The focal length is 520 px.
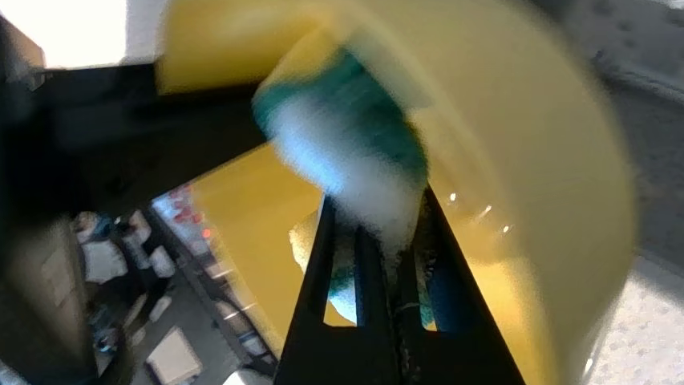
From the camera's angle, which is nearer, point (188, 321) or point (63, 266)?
point (63, 266)

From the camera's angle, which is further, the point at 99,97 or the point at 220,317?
the point at 220,317

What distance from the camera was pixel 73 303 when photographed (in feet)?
0.381

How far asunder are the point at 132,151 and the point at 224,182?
3.2 cm

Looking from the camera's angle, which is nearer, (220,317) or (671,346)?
(671,346)

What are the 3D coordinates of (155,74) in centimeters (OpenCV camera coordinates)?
(-5.0, -3.2, 13.9)

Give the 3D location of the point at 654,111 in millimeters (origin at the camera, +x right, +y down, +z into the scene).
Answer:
(184, -48, 307)

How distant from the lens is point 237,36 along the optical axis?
122 mm

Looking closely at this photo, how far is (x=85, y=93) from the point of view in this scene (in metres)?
0.133

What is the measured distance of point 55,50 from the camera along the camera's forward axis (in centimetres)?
50.6

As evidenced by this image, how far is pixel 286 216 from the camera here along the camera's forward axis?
16.1 centimetres

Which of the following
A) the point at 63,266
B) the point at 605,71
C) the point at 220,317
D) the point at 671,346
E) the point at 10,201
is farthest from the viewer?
the point at 220,317

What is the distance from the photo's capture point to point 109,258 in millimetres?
469

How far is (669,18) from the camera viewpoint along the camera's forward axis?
318 mm

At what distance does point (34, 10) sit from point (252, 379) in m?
0.432

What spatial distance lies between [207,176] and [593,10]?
0.309 meters

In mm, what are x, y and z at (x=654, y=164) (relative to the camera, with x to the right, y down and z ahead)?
(148, -13, 247)

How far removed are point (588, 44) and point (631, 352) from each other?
0.239 m

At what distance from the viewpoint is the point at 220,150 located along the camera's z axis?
13.9cm

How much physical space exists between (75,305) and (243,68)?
71 mm

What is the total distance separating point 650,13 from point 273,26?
30.0 centimetres

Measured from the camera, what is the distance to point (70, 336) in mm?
109

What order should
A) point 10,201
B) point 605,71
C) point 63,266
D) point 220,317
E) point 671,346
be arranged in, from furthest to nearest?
point 220,317 → point 605,71 → point 671,346 → point 63,266 → point 10,201
